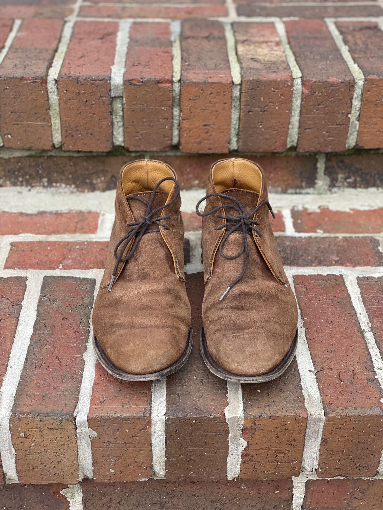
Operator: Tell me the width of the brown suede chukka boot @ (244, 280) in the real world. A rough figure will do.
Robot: approximately 9 cm
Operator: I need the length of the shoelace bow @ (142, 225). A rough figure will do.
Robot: approximately 15 cm
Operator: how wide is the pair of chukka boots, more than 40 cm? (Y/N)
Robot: N
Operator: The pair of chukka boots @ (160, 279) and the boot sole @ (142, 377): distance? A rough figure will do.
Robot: approximately 12 cm
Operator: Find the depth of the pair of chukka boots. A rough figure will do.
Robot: approximately 89 cm
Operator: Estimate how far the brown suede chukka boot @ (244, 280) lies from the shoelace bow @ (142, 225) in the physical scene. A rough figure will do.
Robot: approximately 13 cm
